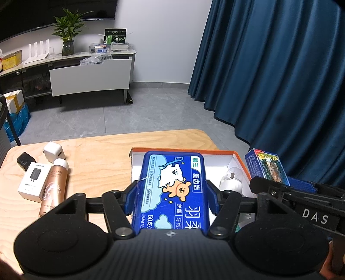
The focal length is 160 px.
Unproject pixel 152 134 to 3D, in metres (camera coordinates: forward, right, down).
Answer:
(0.427, -0.054, -0.034)

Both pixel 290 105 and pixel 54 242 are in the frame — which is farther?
pixel 290 105

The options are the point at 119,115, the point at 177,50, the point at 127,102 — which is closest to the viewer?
the point at 119,115

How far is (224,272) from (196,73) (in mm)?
1769

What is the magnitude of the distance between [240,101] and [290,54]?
0.606 meters

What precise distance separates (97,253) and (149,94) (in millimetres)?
1663

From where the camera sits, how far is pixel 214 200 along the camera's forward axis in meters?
0.110

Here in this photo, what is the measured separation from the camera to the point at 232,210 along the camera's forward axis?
77 millimetres

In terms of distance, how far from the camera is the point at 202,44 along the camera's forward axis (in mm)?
1401

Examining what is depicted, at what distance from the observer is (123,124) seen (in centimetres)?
110.9

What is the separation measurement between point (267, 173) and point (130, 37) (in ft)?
5.369

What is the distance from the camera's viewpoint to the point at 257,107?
1059mm

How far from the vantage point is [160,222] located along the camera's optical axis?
106 mm

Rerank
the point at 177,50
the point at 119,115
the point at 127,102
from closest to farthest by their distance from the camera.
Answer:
1. the point at 119,115
2. the point at 127,102
3. the point at 177,50

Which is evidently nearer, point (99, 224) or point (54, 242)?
point (54, 242)

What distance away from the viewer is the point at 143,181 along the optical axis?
5.17 inches

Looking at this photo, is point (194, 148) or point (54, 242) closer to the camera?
point (54, 242)

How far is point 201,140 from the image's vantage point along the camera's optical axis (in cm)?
45.1

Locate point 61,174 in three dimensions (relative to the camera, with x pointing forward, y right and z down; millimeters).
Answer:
(241, -204, 50)

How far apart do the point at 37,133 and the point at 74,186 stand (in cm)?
98.9

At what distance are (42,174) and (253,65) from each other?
138.1 cm

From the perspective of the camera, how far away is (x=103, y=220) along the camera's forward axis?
0.751 ft

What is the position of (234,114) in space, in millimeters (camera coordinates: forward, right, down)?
(1331, 548, -294)
